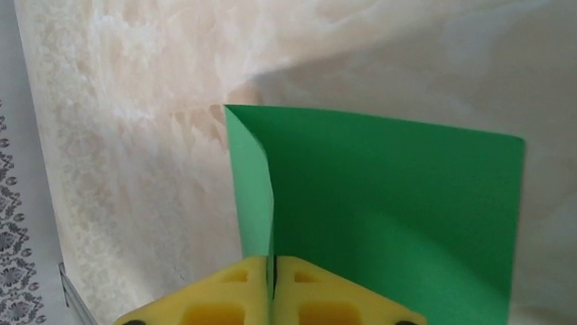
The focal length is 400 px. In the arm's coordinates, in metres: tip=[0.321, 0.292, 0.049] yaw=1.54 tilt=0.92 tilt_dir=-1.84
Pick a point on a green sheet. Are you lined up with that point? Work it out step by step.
Green sheet: pixel (403, 206)
Spot straight below the gripper: (368, 230)
Error right in the image ≈ 0.011 m
Error up in the image ≈ 0.011 m
Image right, in the arm's axes = (cos(yaw), sin(yaw)) = (cos(1.54), sin(1.54)) = (0.031, 1.000)
Image up, in the arm's axes = (-sin(yaw), cos(yaw)) = (-1.000, 0.031)
Move = error right * image right + error up * image up = 0.011 * (0.031, 1.000) + 0.011 * (-1.000, 0.031) = (-0.011, 0.011) m
Goal = tip + move = (0.321, 0.292) + (-0.011, 0.011) = (0.310, 0.303) m
Length of the move = sqrt((-0.011)^2 + 0.011^2) = 0.016 m
Lined up (within 0.02 m)? 0.016 < 0.02, so yes
